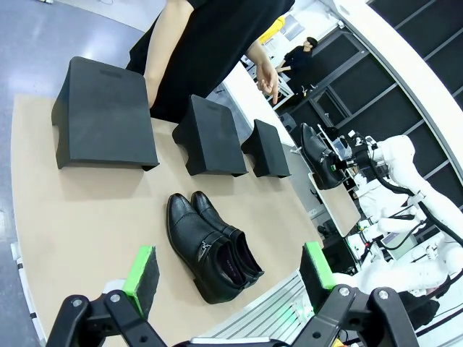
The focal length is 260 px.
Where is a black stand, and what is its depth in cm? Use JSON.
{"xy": [262, 144], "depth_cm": 105.5}
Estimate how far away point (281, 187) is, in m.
1.190
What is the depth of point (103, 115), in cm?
48.8
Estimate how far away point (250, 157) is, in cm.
111.8
